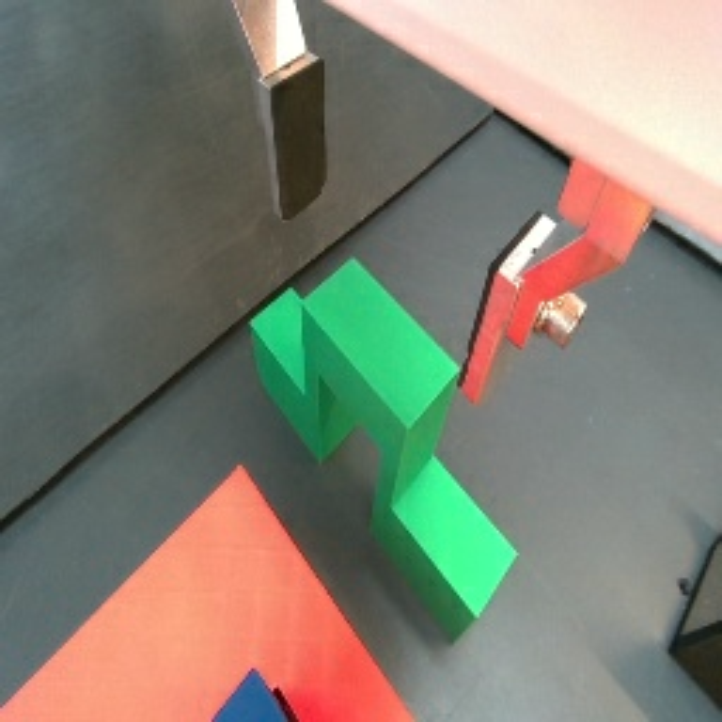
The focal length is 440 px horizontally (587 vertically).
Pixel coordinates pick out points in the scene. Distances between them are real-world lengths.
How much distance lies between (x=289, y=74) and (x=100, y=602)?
8.25 inches

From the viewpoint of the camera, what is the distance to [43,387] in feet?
0.775

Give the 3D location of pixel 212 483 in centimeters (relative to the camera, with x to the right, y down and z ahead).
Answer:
(-8.0, 5.1, 25.3)

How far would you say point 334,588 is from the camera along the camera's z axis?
0.757 feet

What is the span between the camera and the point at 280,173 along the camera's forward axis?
0.557 feet

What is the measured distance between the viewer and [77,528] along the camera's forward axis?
238 millimetres

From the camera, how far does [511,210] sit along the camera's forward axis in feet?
1.211

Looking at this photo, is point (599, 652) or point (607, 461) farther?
point (607, 461)

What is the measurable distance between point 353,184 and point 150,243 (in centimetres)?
15.1

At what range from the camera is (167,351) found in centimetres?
27.0

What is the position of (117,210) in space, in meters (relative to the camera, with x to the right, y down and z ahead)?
(-0.134, -0.066, 0.250)

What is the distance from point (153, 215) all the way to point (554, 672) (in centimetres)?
28.6

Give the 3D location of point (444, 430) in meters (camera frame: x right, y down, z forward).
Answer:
(0.057, 0.031, 0.274)

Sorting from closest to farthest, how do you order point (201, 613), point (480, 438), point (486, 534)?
point (201, 613)
point (486, 534)
point (480, 438)

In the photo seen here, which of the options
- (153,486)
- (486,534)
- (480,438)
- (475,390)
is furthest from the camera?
(480,438)

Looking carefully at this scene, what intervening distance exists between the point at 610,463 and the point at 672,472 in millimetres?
38

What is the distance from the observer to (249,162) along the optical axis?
29.0 cm

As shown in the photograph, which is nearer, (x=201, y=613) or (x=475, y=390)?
(x=475, y=390)

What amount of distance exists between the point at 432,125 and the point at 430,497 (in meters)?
0.263

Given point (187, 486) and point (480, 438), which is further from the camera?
point (480, 438)

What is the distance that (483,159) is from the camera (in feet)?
1.308

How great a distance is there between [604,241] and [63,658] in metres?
0.202

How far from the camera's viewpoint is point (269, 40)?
14.9cm
